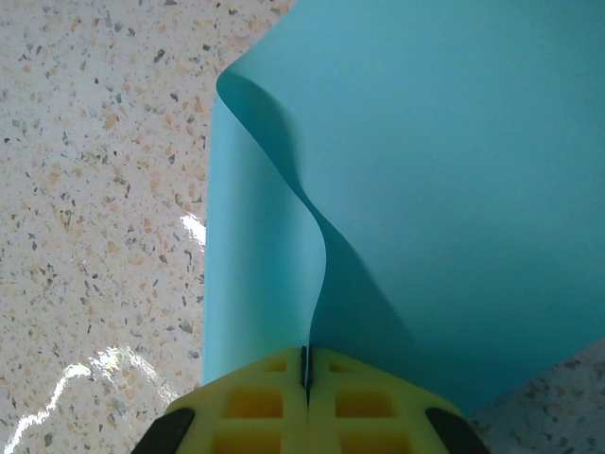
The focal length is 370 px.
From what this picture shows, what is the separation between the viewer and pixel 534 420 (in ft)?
0.264

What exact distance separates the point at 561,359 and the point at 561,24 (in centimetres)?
6.9

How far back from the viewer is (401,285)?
86 millimetres

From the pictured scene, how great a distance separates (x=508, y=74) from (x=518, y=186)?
0.078 ft

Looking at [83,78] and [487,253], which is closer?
[487,253]

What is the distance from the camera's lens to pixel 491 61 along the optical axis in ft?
0.255

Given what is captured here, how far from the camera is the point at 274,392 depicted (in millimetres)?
70

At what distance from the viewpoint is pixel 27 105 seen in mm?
120

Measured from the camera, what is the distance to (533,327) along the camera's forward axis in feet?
0.255

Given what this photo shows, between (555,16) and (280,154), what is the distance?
2.54 inches

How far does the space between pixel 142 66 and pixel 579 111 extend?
0.109 m

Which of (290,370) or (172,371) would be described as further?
(172,371)

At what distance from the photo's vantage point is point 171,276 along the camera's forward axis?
107 mm

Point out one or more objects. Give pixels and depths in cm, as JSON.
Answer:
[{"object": "sheet", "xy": [454, 190], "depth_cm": 8.1}]

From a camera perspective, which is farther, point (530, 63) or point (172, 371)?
point (172, 371)

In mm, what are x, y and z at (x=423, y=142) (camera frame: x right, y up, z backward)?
(27, 20, -83)

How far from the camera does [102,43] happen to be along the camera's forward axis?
0.109m

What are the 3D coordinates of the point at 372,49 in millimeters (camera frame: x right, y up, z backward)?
(16, 42, -85)
